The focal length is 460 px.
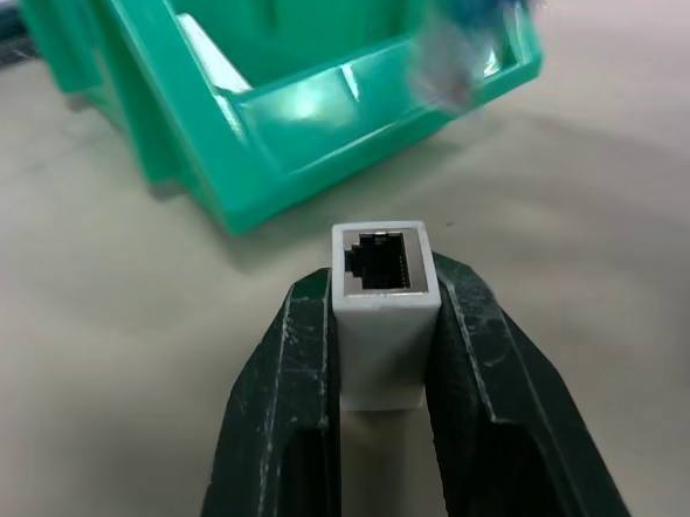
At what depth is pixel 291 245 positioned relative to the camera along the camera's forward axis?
0.447 feet

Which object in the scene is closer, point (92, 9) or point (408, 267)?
point (408, 267)

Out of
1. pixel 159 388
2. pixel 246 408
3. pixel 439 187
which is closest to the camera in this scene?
pixel 246 408

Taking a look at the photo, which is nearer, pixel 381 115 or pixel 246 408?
pixel 246 408

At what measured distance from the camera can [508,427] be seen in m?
0.06

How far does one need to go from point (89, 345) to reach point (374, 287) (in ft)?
0.25

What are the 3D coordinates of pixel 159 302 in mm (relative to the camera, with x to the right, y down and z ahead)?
(-50, 12, 122)

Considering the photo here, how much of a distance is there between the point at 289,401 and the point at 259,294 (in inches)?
2.58

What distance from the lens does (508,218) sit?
0.459 ft

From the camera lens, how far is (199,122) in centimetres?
10.9

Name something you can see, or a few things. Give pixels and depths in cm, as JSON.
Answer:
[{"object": "white coupler", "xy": [383, 303], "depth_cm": 7.5}]

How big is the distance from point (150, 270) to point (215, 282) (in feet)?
0.07

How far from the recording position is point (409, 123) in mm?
139

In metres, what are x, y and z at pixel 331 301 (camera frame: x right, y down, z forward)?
(-0.002, 0.007, 0.077)

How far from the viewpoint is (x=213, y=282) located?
0.415 feet

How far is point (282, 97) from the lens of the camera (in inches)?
4.70

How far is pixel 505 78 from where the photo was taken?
0.16 metres

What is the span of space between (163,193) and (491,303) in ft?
0.40
